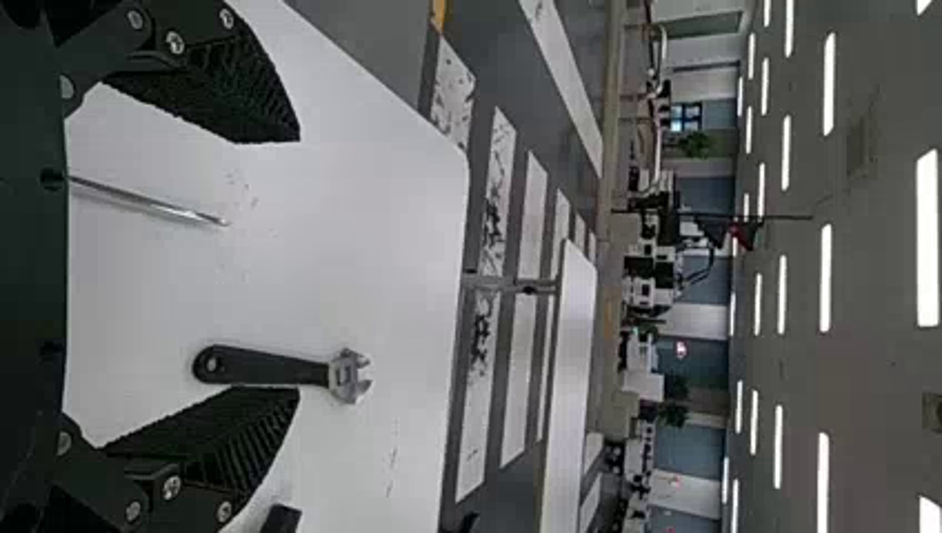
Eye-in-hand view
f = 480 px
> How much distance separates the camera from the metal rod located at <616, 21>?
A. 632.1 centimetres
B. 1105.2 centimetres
A
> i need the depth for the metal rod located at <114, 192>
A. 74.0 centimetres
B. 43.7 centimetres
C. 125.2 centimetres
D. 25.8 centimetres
D
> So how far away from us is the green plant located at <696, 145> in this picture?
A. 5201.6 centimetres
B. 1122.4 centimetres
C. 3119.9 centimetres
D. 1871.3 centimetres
B
